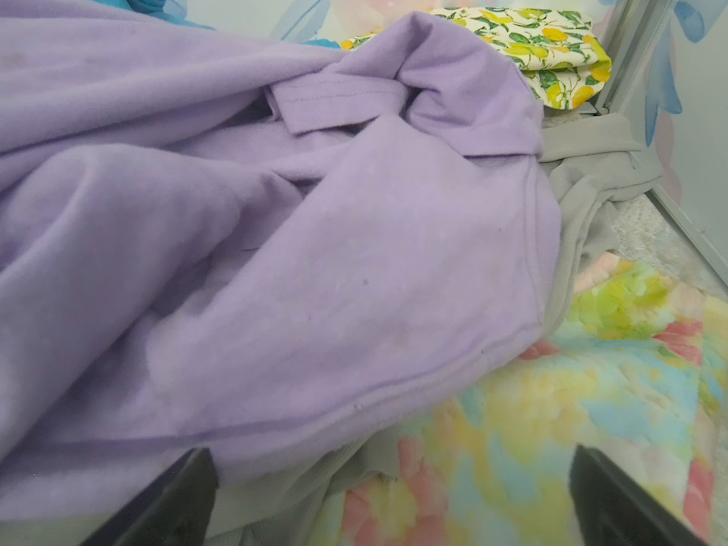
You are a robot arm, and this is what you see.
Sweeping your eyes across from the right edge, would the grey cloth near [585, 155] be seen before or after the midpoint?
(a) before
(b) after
a
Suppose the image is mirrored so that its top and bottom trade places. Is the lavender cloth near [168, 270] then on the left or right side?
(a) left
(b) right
a
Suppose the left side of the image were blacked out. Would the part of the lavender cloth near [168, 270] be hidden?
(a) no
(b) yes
b
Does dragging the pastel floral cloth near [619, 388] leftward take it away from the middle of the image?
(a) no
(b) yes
a
